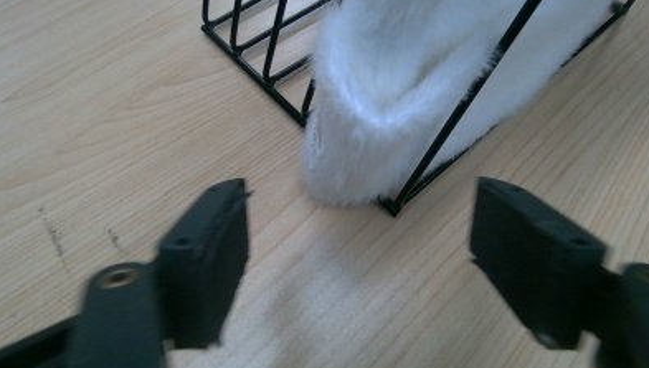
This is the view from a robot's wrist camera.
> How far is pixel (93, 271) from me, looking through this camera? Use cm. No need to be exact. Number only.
15
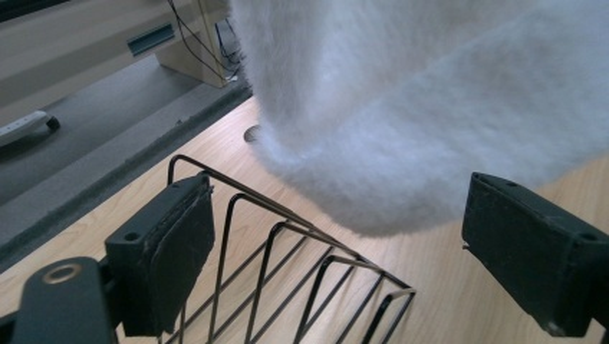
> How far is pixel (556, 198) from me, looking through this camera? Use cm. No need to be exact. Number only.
37
